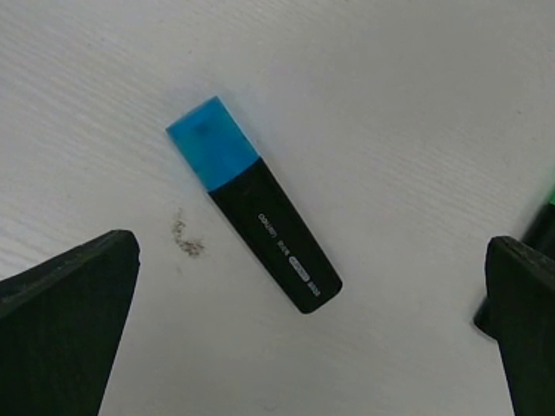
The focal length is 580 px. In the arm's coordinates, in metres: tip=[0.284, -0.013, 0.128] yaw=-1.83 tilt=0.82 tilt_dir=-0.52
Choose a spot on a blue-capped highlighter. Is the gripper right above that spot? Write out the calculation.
Blue-capped highlighter: at (241, 185)
Going straight down, the gripper lands at: (253, 195)
Offset right in the image ≈ -0.005 m
Offset up in the image ≈ 0.005 m
Image right, in the arm's axes = (cos(yaw), sin(yaw)) = (cos(-1.83), sin(-1.83)) = (-0.256, -0.967)
Image up, in the arm's axes = (-sin(yaw), cos(yaw)) = (0.967, -0.256)
Move = offset right × image right + offset up × image up = -0.005 × (-0.256, -0.967) + 0.005 × (0.967, -0.256) = (0.006, 0.004) m
New position = tip + move = (0.284, -0.013) + (0.006, 0.004) = (0.290, -0.009) m
Length of the move = √(0.006² + 0.004²) = 0.007 m
Lined up (within 0.02 m)? 0.007 < 0.02, so yes
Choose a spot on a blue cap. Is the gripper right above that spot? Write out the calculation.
Blue cap: at (208, 139)
Going straight down, the gripper lands at: (253, 195)
Offset right in the image ≈ -0.018 m
Offset up in the image ≈ 0.023 m
Image right, in the arm's axes = (cos(yaw), sin(yaw)) = (cos(-1.83), sin(-1.83)) = (-0.256, -0.967)
Image up, in the arm's axes = (-sin(yaw), cos(yaw)) = (0.967, -0.256)
Move = offset right × image right + offset up × image up = -0.018 × (-0.256, -0.967) + 0.023 × (0.967, -0.256) = (0.027, 0.012) m
New position = tip + move = (0.284, -0.013) + (0.027, 0.012) = (0.311, -0.001) m
Length of the move = √(0.027² + 0.012²) = 0.030 m
Lined up (within 0.02 m)? 0.030 ≥ 0.02, so no
